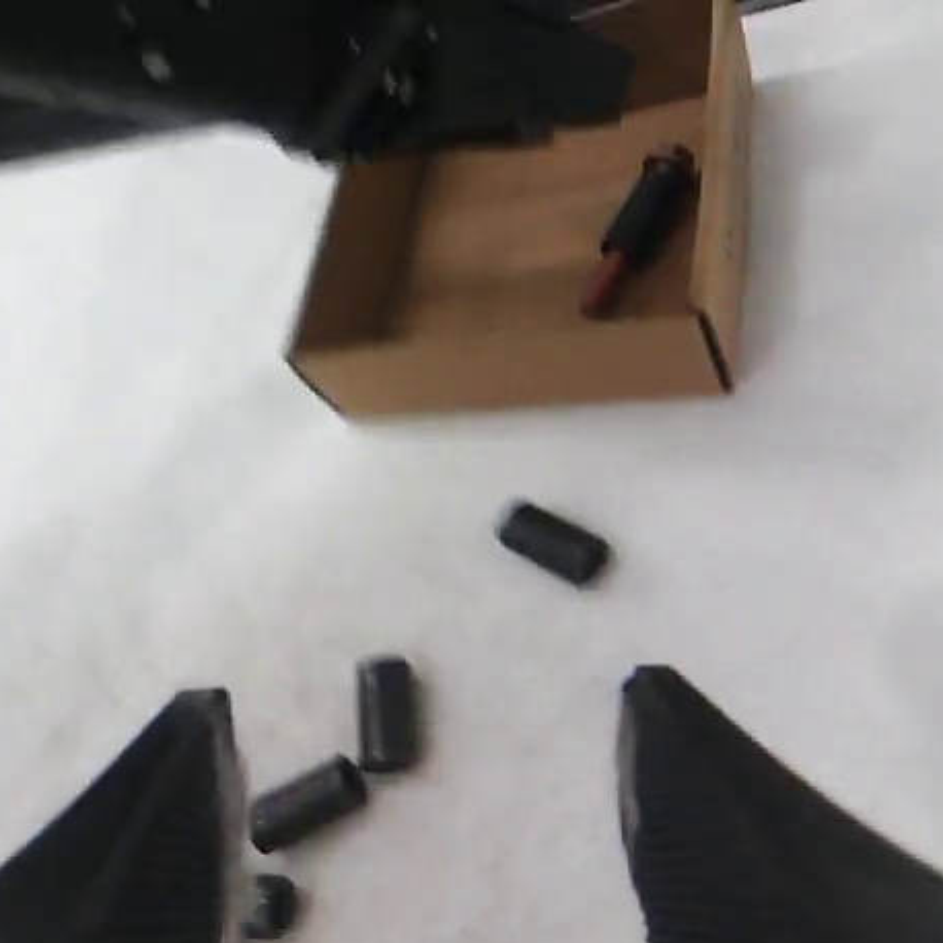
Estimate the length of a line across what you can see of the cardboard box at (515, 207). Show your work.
Real span: about 13.9 cm
Endpoints: (327, 220), (748, 192)
Span in the image = sqrt((748 - 327)^2 + (220 - 192)^2) = 422 px
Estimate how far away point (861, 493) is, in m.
0.266
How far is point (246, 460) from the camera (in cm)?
36.0
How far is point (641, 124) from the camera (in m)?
0.371
